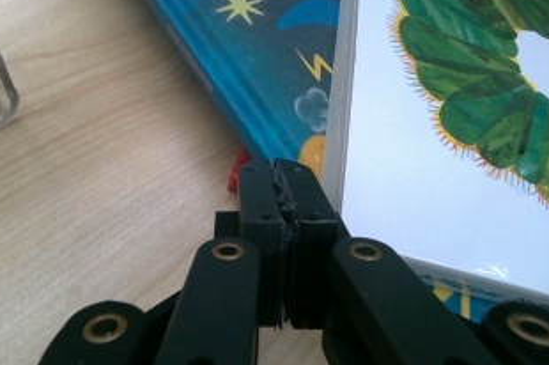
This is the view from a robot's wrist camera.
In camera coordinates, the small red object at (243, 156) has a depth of fourteen centimetres.
